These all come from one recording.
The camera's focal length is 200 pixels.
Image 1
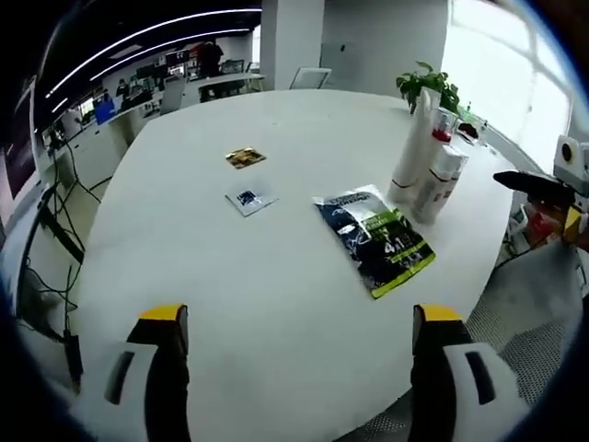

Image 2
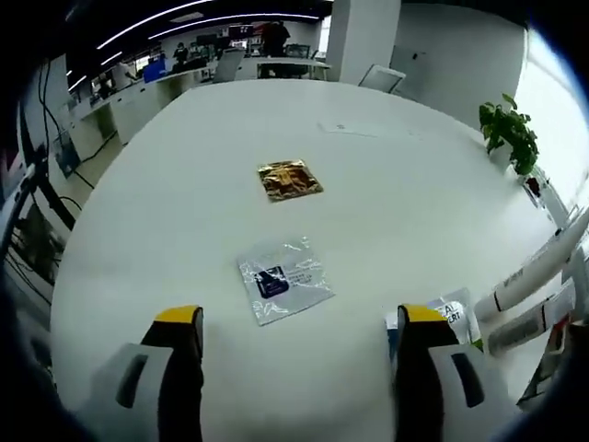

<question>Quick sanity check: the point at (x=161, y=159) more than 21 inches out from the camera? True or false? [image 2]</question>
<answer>false</answer>
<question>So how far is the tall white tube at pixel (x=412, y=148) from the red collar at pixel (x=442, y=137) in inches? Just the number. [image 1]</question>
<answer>2.5</answer>
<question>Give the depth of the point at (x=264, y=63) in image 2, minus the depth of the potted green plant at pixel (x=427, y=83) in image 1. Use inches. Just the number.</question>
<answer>43.0</answer>
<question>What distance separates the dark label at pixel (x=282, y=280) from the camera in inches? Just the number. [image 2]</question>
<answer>6.0</answer>
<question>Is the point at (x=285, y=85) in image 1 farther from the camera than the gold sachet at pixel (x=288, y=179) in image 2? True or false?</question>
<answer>true</answer>
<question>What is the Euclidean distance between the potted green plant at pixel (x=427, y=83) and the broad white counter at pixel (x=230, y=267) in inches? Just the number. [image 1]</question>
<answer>42.7</answer>
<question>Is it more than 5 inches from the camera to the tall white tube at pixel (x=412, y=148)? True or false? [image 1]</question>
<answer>true</answer>
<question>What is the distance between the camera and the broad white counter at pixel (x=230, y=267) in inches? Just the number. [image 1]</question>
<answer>8.0</answer>
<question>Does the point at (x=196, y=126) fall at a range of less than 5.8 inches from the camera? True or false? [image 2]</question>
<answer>false</answer>
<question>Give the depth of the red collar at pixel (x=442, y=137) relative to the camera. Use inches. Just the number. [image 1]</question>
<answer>8.3</answer>
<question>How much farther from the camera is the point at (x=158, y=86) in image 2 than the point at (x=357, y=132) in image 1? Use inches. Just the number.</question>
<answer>33.1</answer>
